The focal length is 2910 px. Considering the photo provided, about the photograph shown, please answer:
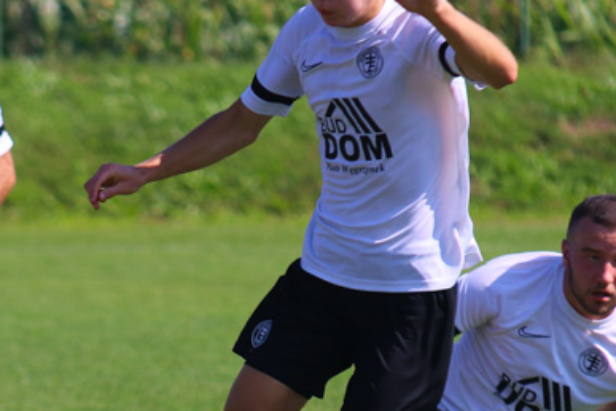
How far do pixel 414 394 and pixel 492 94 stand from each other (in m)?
32.2

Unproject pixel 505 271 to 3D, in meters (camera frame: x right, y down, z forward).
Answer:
(0.70, 0.23, 10.35)

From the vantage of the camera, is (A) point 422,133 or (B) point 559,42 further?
(B) point 559,42

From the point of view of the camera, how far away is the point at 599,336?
979cm

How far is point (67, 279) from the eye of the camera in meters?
28.3

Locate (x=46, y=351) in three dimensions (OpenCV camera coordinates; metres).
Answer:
(-1.90, 1.06, 21.09)

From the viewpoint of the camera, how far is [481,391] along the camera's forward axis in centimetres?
1070

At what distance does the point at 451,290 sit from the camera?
883 centimetres

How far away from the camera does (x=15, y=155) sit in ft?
126

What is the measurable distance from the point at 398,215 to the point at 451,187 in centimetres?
22

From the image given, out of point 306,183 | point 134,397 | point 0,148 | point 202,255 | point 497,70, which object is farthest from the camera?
point 306,183

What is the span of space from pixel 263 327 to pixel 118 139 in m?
31.4

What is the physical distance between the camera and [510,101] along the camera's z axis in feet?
132

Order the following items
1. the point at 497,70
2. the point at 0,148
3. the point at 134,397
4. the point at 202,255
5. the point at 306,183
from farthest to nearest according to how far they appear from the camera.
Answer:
the point at 306,183
the point at 202,255
the point at 134,397
the point at 0,148
the point at 497,70

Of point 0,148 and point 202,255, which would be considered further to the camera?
point 202,255

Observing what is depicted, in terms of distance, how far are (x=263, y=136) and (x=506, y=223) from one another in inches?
237

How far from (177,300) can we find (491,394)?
14851mm

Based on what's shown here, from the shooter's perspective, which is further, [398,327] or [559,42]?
[559,42]

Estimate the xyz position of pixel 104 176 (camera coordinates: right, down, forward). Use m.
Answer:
(-0.63, -0.09, 9.01)

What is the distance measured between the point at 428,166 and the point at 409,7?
1158 millimetres

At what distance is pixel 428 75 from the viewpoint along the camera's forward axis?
8.43 m

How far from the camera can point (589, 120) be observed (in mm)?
39442

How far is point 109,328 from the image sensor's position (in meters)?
22.8
